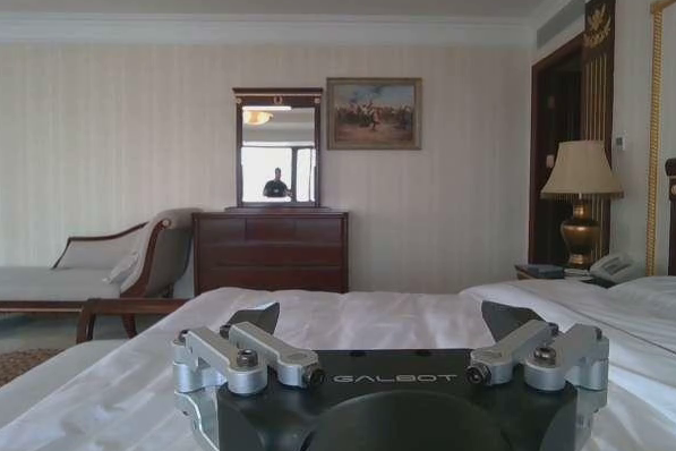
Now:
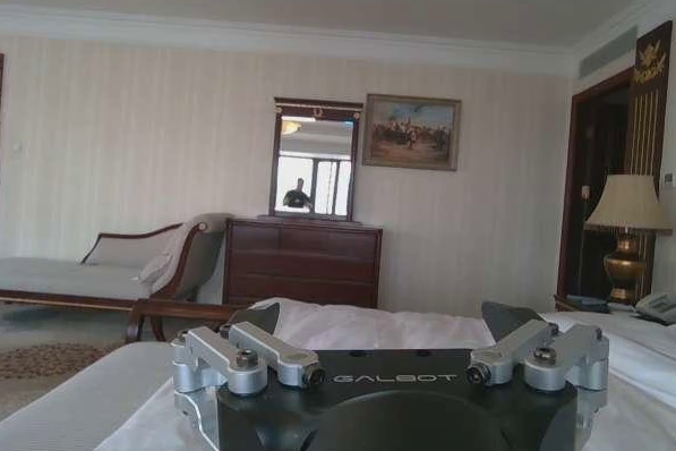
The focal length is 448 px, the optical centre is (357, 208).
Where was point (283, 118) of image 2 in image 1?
[247, 108]
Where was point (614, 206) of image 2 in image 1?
[567, 173]
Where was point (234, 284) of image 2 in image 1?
[205, 278]
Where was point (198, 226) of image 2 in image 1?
[162, 222]
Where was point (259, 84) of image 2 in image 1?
[217, 76]
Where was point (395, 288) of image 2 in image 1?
[369, 270]
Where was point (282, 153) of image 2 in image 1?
[246, 144]
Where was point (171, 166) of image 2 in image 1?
[135, 165]
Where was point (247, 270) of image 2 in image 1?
[216, 263]
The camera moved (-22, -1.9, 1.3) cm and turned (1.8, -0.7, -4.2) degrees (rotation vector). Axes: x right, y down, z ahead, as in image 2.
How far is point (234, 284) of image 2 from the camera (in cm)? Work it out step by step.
In image 1: (205, 278)
Lens distortion: small
With the camera's turn undone = (205, 278) rotated by (-1.8, 0.7, 4.2) degrees = (205, 281)
Disparity in x = 205 - 234 = -29 px
Pixels from centre = 205 - 357 = -152 px
Depth = (focal length · move right - pixels from centre · move ahead) / disparity = (448 · (-22) - (-152) · 1.3) / (-29) = (-9856 - (-197.6)) / (-29) = -9658.4 / (-29) = 333.0 cm
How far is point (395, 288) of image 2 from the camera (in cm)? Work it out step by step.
In image 1: (369, 270)
Lens distortion: small
With the camera's turn undone = (369, 270) rotated by (-1.8, 0.7, 4.2) degrees = (369, 285)
Disparity in x = 369 - 395 = -26 px
Pixels from centre = 369 - 357 = 12 px
Depth = (focal length · move right - pixels from centre · move ahead) / disparity = (448 · (-22) - 12 · 1.3) / (-26) = (-9856 - 15.6) / (-26) = -9871.6 / (-26) = 379.7 cm
